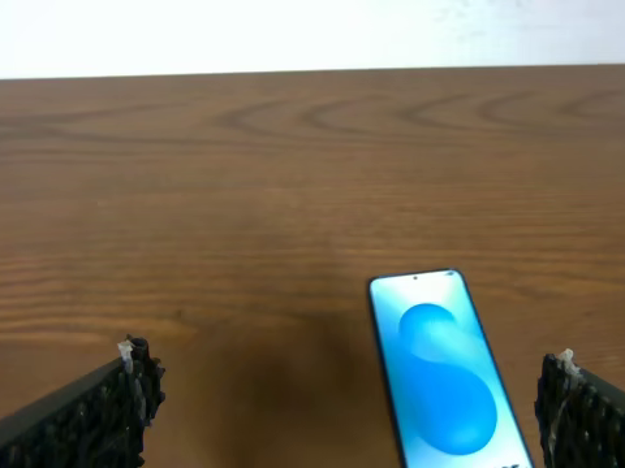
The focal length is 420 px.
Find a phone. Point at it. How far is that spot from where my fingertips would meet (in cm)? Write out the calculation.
Where the fingertips would meet: pixel (347, 383), depth ≈ 9.5 cm
Phone: pixel (456, 424), depth ≈ 25.6 cm
Ahead = object depth - fingertip depth = 25.6 - 9.5 = 16.1 cm
Right of the fingertips ≈ 6.5 cm
Down from the fingertips ≈ 8.2 cm
Distance = sqrt(ahead^2 + right^2 + down^2) = sqrt(16.1^2 + 6.5^2 + 8.2^2) = 19.2 cm
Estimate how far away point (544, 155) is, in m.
0.44
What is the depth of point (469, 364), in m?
0.28
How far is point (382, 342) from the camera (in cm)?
29.1
